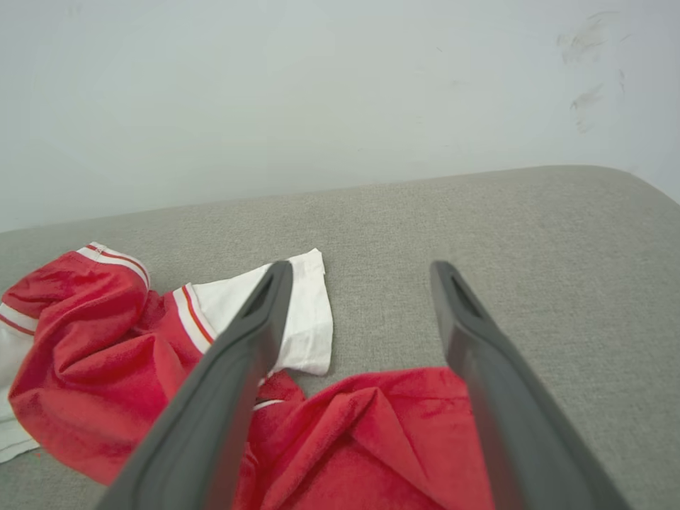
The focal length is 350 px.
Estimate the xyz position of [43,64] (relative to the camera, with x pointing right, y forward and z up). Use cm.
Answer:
(-46.9, 53.8, 30.2)

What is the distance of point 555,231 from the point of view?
1.032ft

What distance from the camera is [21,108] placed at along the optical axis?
58.5 centimetres

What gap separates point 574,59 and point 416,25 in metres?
0.24

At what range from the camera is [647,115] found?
20.71 inches

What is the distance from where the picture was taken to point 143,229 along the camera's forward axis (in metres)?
0.45

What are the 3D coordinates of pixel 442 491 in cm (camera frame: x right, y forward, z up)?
(5.0, 16.5, -11.6)

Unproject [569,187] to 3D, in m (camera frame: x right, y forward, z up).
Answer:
(0.261, 0.375, 0.077)

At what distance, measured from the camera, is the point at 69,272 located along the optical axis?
28.5 cm

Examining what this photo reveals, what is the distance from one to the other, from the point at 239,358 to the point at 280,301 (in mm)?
21

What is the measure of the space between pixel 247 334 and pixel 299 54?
53.8cm

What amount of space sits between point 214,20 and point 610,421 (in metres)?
0.63

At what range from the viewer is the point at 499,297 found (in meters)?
0.27

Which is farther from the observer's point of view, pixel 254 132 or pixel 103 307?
pixel 254 132

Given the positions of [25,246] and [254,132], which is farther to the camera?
[254,132]

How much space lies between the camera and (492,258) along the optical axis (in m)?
0.30

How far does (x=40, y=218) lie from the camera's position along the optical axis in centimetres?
73.1

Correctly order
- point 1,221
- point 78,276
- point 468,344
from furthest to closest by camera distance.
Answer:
point 1,221
point 78,276
point 468,344

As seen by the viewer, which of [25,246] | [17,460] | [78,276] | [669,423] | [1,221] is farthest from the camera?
[1,221]

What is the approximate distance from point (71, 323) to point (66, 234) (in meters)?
0.33

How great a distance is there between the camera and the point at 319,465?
184mm

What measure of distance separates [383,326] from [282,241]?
155 mm
